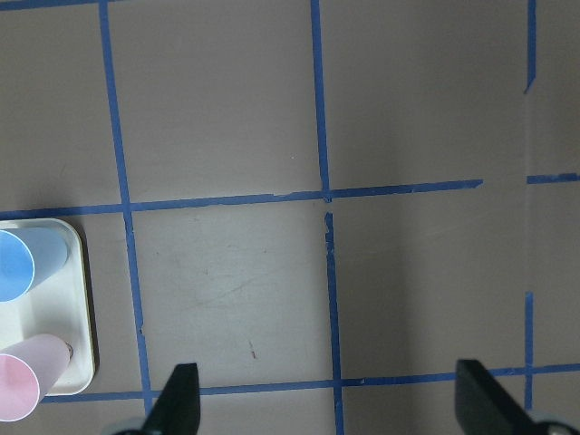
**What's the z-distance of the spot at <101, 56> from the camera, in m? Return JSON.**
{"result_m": 0.484}

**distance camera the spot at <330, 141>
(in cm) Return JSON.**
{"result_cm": 49.4}

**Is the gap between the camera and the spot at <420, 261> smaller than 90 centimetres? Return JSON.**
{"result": true}

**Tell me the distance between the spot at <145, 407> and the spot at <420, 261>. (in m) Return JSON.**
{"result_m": 0.392}

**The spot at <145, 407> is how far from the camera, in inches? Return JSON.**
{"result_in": 21.1}

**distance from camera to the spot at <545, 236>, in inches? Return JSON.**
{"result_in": 19.9}

